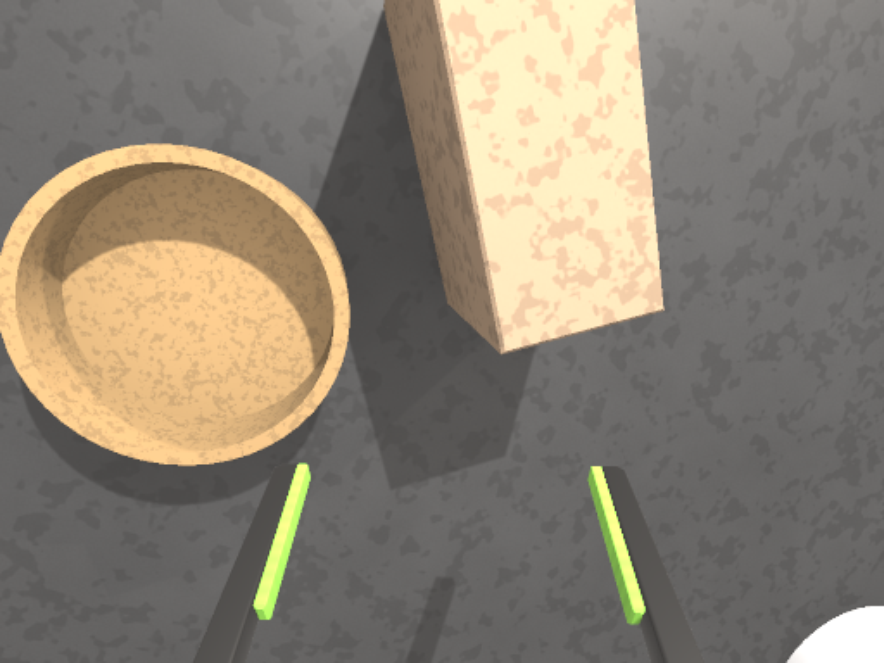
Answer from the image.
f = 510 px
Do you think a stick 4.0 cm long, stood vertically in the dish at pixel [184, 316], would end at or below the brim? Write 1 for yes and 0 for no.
0
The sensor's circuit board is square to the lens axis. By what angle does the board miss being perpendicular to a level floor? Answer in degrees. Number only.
73
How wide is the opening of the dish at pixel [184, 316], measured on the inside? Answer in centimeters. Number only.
7.8
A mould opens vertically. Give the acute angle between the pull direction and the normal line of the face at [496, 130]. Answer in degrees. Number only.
0
